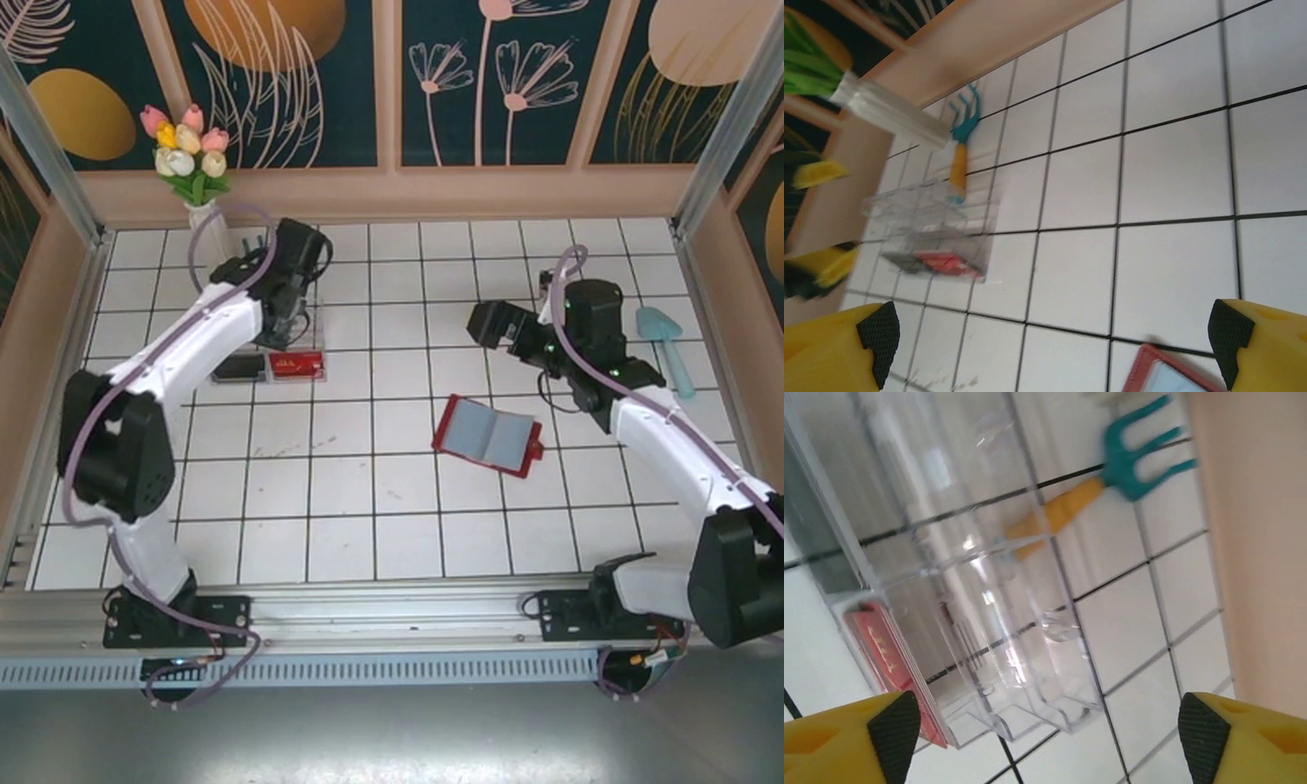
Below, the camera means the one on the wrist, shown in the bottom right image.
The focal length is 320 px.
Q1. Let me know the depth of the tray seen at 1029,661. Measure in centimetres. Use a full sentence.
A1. Along the camera's viewing axis, the tray seen at 1029,661 is 26.0 cm out.

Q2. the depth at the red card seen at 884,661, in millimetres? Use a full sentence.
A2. The distance between the lens and the red card seen at 884,661 is 179 mm.

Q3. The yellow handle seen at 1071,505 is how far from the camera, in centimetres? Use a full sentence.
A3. Looking through the camera, the yellow handle seen at 1071,505 is about 24.8 cm away.

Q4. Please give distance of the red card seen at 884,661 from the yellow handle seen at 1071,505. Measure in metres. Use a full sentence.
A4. The actual distance between the red card seen at 884,661 and the yellow handle seen at 1071,505 is close to 0.167 m.

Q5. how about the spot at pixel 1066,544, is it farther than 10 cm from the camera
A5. Yes.

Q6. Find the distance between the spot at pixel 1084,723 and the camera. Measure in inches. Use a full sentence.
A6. In camera coordinates, the spot at pixel 1084,723 has a depth of 11.6 in.

